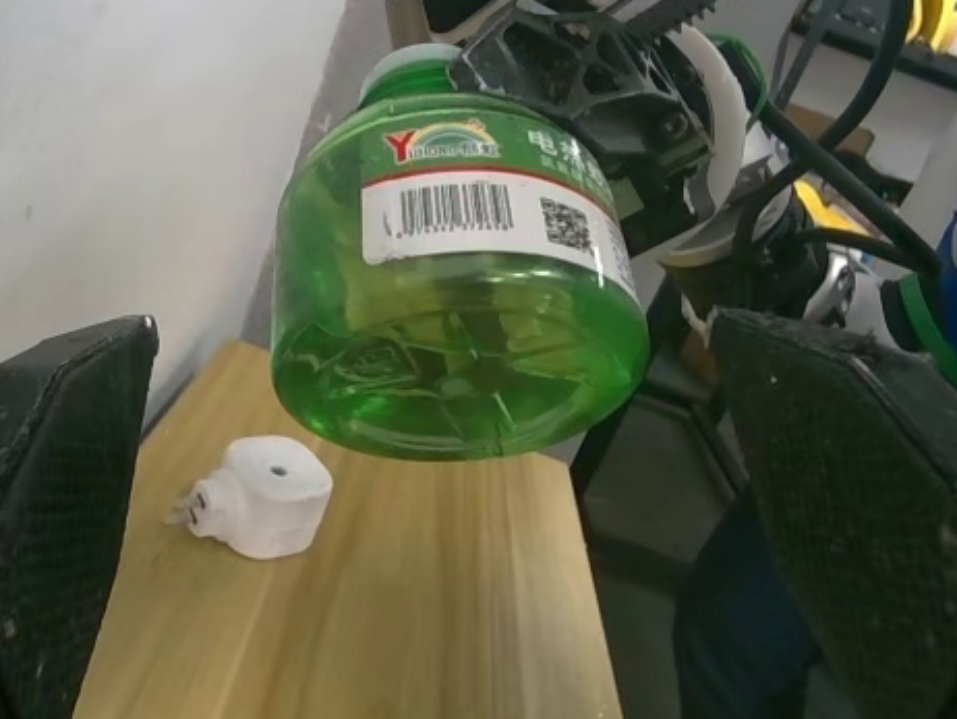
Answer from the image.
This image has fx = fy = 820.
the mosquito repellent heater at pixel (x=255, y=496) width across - 6.5 centimetres
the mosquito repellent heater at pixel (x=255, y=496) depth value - 42.3 centimetres
